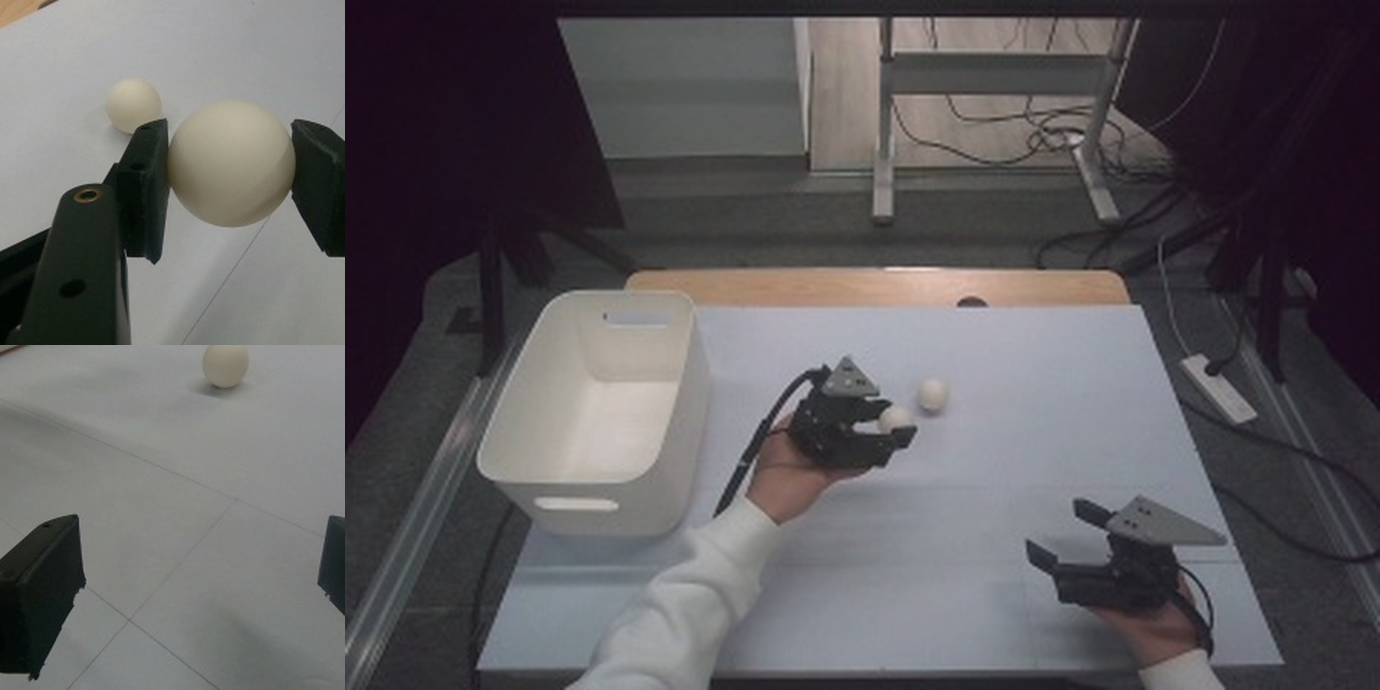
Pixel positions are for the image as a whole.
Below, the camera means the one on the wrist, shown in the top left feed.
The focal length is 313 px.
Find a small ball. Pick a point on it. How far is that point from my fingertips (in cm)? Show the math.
Where the fingertips would meet: pixel (223, 159), depth ≈ 10.8 cm
Small ball: pixel (134, 105), depth ≈ 21.4 cm
Ahead = object depth − fingertip depth = 21.4 − 10.8 = 10.6 cm
Right of the fingertips ≈ -5.6 cm
Down from the fingertips ≈ -4.1 cm
Straight-line distance = √(ahead² + right² + down²) = √(10.6² + (-5.6)² + (-4.1)²) = 12.7 cm
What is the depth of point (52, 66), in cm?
27.1
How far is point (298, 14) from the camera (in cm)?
35.6
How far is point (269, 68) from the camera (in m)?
0.300
